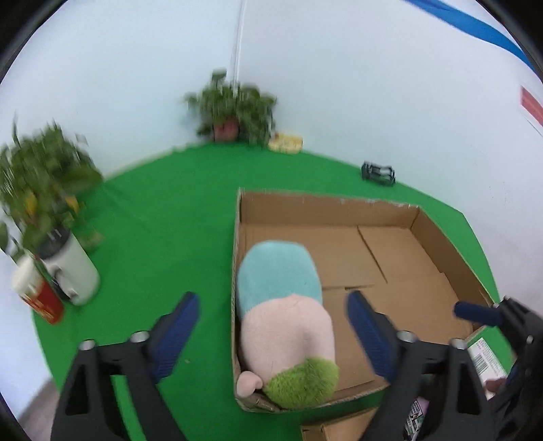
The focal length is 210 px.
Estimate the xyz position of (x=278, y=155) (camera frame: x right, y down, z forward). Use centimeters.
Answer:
(3.3, -35.4, 87.3)

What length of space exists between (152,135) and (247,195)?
664mm

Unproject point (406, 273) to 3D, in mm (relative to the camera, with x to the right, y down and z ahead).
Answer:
(264, 75, 343)

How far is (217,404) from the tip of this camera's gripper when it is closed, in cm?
17.1

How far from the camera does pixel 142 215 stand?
44.0 cm

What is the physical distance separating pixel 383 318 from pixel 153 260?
370 millimetres

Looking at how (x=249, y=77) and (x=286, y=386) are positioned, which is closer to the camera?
(x=286, y=386)

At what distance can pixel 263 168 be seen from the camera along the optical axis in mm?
715

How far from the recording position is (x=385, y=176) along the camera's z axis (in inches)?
30.43

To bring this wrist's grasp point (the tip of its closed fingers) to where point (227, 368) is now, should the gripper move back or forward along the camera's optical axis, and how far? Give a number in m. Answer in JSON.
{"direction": "forward", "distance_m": 0.081}

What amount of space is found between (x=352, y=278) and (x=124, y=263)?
0.412 meters

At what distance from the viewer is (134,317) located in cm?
24.3

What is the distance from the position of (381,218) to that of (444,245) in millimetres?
174

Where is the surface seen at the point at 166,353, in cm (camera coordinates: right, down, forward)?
(-4.3, 4.8, 6.8)

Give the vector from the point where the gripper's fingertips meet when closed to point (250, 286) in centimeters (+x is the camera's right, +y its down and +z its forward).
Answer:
(-2.2, 2.0, 9.1)

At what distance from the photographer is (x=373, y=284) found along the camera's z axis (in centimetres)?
32.2

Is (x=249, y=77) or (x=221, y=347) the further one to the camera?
(x=249, y=77)

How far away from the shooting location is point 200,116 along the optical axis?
886 millimetres

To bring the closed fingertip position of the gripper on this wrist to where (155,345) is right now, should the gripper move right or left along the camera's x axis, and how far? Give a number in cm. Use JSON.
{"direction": "left", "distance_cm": 4.5}

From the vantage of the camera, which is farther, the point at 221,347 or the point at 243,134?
the point at 243,134

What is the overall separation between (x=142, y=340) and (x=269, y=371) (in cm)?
11.8

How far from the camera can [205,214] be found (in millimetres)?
461

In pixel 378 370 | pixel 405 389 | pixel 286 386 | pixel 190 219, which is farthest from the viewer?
pixel 190 219

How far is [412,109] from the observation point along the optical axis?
61.6 cm

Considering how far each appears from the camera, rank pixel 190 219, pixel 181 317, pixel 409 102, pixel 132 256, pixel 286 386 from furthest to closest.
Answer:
pixel 409 102 > pixel 190 219 > pixel 132 256 > pixel 286 386 > pixel 181 317

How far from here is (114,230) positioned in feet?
1.272

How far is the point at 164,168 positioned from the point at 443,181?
1.194 metres
